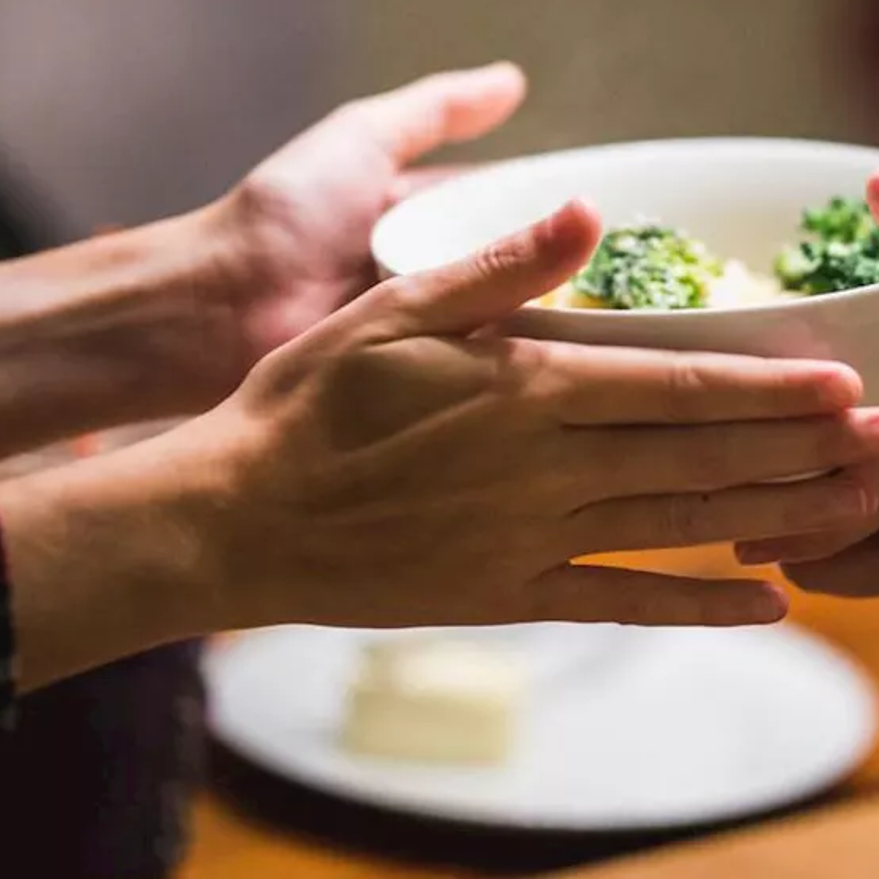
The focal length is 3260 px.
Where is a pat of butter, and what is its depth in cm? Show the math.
Pixel: (433, 703)
Edge pixels: (346, 710), (522, 695)
Apparent size = sqrt((522 - 346)**2 + (710 - 695)**2) = 177 px
Real size ~ 6.2 cm
Depth = focal length * real size / apparent size = 3260 * 6.2 / 177 = 114.2 cm
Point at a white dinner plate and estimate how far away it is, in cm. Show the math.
Pixel: (576, 722)
Edge pixels: (210, 717), (875, 729)
Apparent size = sqrt((875 - 210)**2 + (729 - 717)**2) = 665 px
Real size ~ 23.8 cm
Depth = focal length * real size / apparent size = 3260 * 23.8 / 665 = 116.7 cm
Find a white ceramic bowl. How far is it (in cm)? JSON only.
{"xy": [719, 216], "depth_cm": 100.8}
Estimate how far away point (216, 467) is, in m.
0.847
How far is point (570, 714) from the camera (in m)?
1.185
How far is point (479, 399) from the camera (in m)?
0.844
